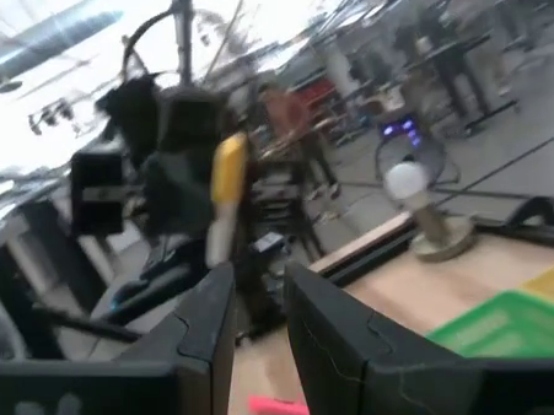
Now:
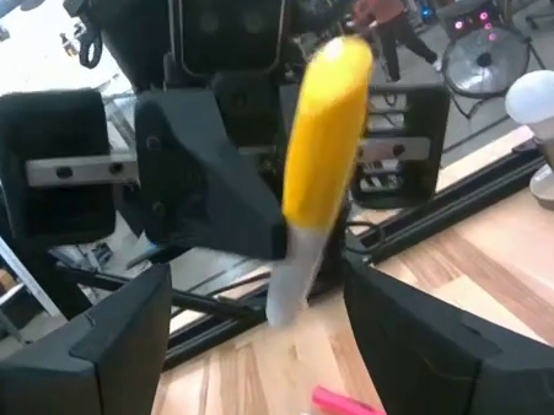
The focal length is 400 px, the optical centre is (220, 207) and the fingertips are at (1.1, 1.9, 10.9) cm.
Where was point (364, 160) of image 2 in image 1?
[264, 201]
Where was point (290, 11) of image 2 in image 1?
[224, 121]
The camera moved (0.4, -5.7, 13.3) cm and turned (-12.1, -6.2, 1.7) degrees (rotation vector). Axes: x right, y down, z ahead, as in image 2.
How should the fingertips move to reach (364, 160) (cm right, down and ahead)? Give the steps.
Same point in image 1: (264, 201)
Lens distortion: small
With the camera's turn undone = (264, 201) rotated by (12.1, 6.2, -1.7) degrees = (309, 112)
Disparity in x = 309 - 364 = -55 px
Pixels from centre = 309 - 220 = 89 px
Depth = (focal length * move right - pixels from centre * move ahead) / disparity = (400 * 0.4 - 89 * 13.3) / (-55) = (160 - 1183.7) / (-55) = -1023.7 / (-55) = 18.6 cm
Right of the camera = (x - centre x) * depth / focal length = (364 - 220) * 18.6 / 400 = 6.7 cm
Down from the camera = (y - centre y) * depth / focal length = (160 - 207) * 18.6 / 400 = -2.2 cm
Offset = (right, down, depth) - fingertips = (6.7, -2.2, 18.6) - (1.1, 1.9, 10.9) = (5.6, -4.1, 7.7) cm
Is that point where the fingertips would close? no
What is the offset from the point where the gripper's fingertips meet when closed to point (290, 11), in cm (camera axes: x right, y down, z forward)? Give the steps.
Same point in image 1: (224, 121)
Lens distortion: small
With the camera's turn undone = (224, 121) rotated by (12.1, 6.2, -1.7) degrees = (265, 25)
Disparity in x = 265 - 290 = -25 px
Pixels from centre = 265 - 220 = 45 px
Depth = (focal length * move right - pixels from centre * move ahead) / disparity = (400 * 0.4 - 45 * 13.3) / (-25) = (160 - 598.5) / (-25) = -438.5 / (-25) = 17.5 cm
Right of the camera = (x - centre x) * depth / focal length = (290 - 220) * 17.5 / 400 = 3.1 cm
Down from the camera = (y - centre y) * depth / focal length = (11 - 207) * 17.5 / 400 = -8.6 cm
Offset = (right, down, depth) - fingertips = (3.1, -8.6, 17.5) - (1.1, 1.9, 10.9) = (2.0, -10.5, 6.6) cm
Is that point where the fingertips would close? no
